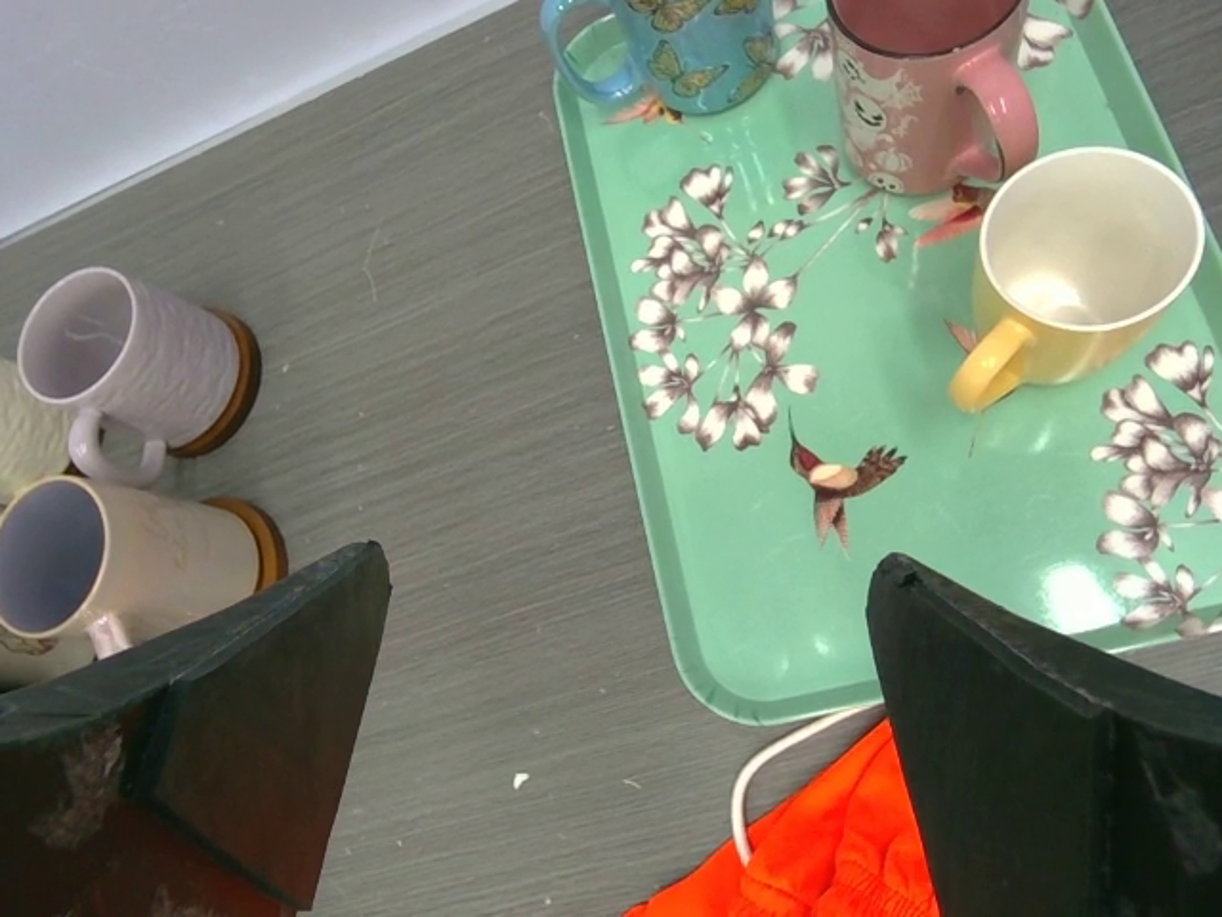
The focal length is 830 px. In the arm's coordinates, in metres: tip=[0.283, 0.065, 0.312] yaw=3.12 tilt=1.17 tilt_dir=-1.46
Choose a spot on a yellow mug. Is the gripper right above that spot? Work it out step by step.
Yellow mug: pixel (1091, 224)
Spot straight below the gripper: (812, 656)
Offset right in the picture ≈ 0.142 m
Offset up in the picture ≈ 0.180 m
Picture right, in the arm's axes = (cos(yaw), sin(yaw)) = (cos(3.12), sin(3.12)) = (-1.000, 0.022)
Picture up, in the arm's axes = (-sin(yaw), cos(yaw)) = (-0.022, -1.000)
Move = offset right × picture right + offset up × picture up = 0.142 × (-1.000, 0.022) + 0.180 × (-0.022, -1.000) = (-0.146, -0.177) m
Goal = tip + move = (0.283, 0.065) + (-0.146, -0.177) = (0.137, -0.112) m
Distance to move = √((-0.146)² + (-0.177)²) = 0.229 m
Lined up (within 0.02 m)? 0.229 ≥ 0.02, so no
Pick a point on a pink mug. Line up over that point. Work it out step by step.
Pink mug: pixel (938, 115)
Spot straight below the gripper: (812, 656)
Offset right in the picture ≈ 0.083 m
Offset up in the picture ≈ 0.240 m
Picture right, in the arm's axes = (cos(yaw), sin(yaw)) = (cos(3.12), sin(3.12)) = (-1.000, 0.022)
Picture up, in the arm's axes = (-sin(yaw), cos(yaw)) = (-0.022, -1.000)
Move = offset right × picture right + offset up × picture up = 0.083 × (-1.000, 0.022) + 0.240 × (-0.022, -1.000) = (-0.088, -0.238) m
Goal = tip + move = (0.283, 0.065) + (-0.088, -0.238) = (0.195, -0.173) m
Distance to move = √((-0.088)² + (-0.238)²) = 0.254 m
Lined up before the move (within 0.02 m)? 0.254 ≥ 0.02, so no
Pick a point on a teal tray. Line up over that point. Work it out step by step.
Teal tray: pixel (1117, 505)
Spot straight below the gripper: (812, 656)
Offset right in the picture ≈ 0.150 m
Offset up in the picture ≈ 0.066 m
Picture right, in the arm's axes = (cos(yaw), sin(yaw)) = (cos(3.12), sin(3.12)) = (-1.000, 0.022)
Picture up, in the arm's axes = (-sin(yaw), cos(yaw)) = (-0.022, -1.000)
Move = offset right × picture right + offset up × picture up = 0.150 × (-1.000, 0.022) + 0.066 × (-0.022, -1.000) = (-0.151, -0.063) m
Goal = tip + move = (0.283, 0.065) + (-0.151, -0.063) = (0.132, 0.002) m
Distance to move = √((-0.151)² + (-0.063)²) = 0.164 m
Lined up before the move (within 0.02 m)? 0.164 ≥ 0.02, so no
